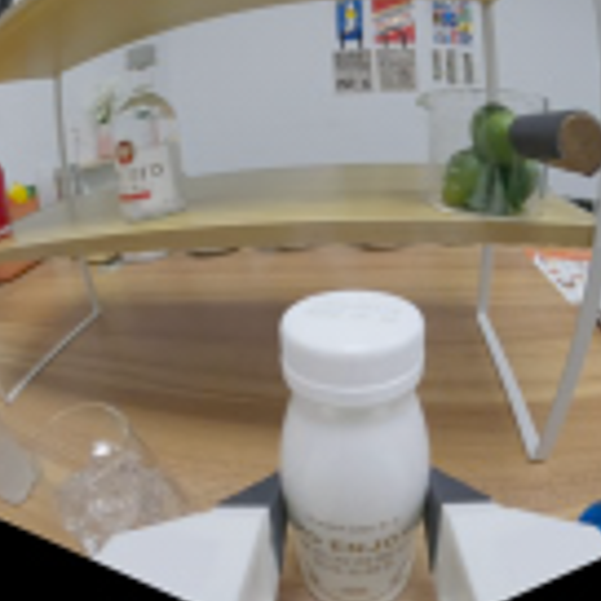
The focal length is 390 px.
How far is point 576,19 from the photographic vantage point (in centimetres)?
122.4

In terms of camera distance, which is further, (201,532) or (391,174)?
(391,174)

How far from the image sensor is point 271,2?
26.6cm

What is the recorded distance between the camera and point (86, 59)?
0.32 m

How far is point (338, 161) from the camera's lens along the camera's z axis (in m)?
1.89

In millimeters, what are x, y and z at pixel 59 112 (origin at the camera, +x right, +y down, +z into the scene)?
(-300, -219, 355)

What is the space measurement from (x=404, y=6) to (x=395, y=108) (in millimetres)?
569

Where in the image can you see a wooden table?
[271,368]

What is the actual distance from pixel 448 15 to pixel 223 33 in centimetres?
118.0

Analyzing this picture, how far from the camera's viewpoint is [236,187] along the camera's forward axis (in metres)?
0.27

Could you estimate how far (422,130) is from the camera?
1732 mm

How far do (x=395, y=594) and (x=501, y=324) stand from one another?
30.1 cm

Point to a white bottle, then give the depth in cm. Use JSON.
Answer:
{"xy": [355, 452], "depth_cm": 8.9}

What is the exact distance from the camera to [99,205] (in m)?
0.29

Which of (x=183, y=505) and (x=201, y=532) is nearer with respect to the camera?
(x=201, y=532)

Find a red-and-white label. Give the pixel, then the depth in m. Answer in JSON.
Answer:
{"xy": [139, 152], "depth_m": 0.178}

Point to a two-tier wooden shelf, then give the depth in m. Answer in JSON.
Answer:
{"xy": [293, 209], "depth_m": 0.181}

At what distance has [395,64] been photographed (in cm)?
160.5

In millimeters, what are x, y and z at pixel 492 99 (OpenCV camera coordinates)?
(77, -83, 128)

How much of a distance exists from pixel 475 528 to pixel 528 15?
2.25 m

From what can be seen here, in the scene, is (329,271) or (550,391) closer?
(550,391)
